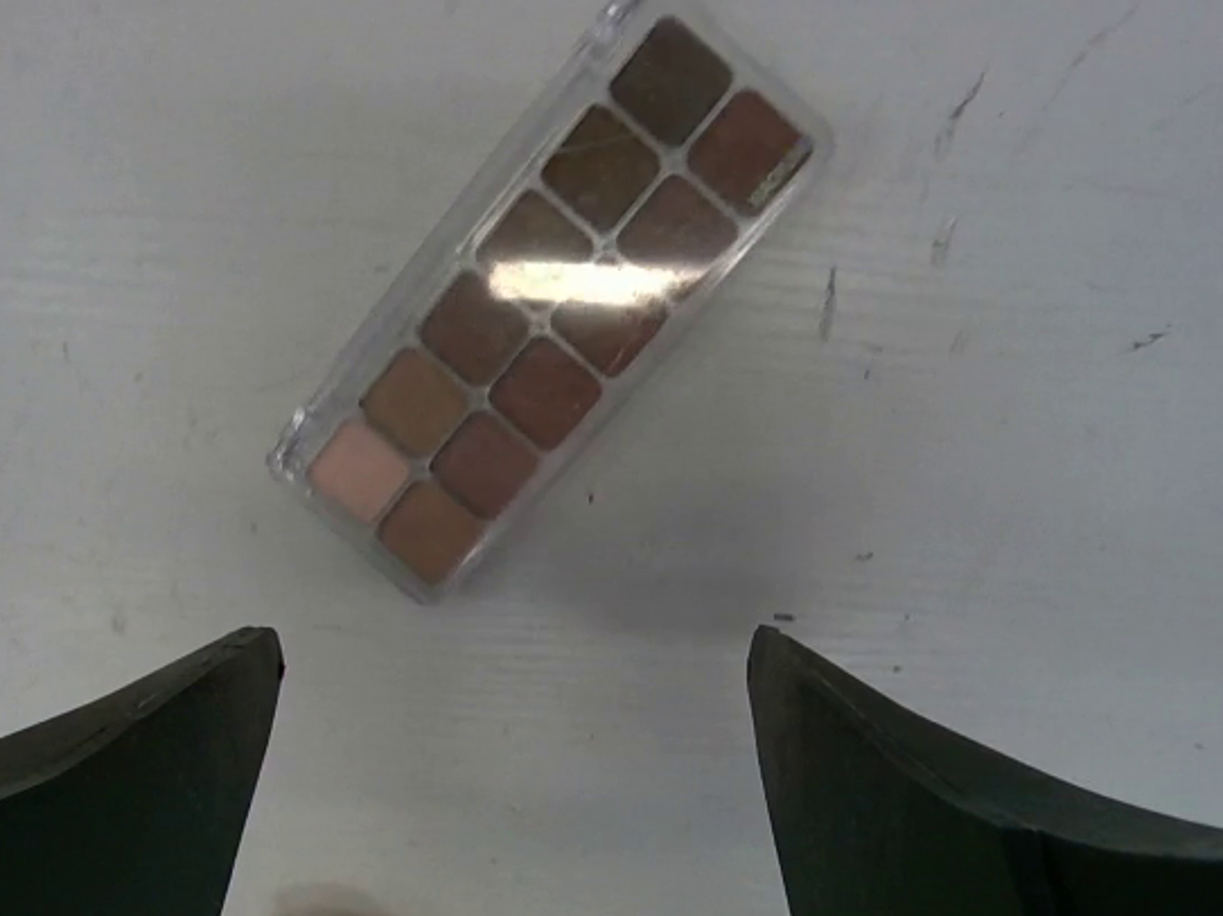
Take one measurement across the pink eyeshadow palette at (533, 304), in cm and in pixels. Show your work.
Physical size ≈ 13.4 cm
Opposite edges: (341, 534), (743, 53)
Size in pixels = √((743 − 341)² + (534 − 53)²) = 627 px
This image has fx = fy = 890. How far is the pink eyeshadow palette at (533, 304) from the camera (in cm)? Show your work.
Distance from the camera = focal length × physical size ÷ size in pixels = 890 × 13.4 ÷ 627 = 19.0 cm
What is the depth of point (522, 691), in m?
0.214
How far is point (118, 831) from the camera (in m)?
0.096
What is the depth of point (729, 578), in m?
0.201
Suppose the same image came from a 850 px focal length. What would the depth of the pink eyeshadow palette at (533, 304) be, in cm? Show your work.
Distance from the camera = focal length × physical size ÷ size in pixels = 850 × 13.4 ÷ 627 = 18.2 cm
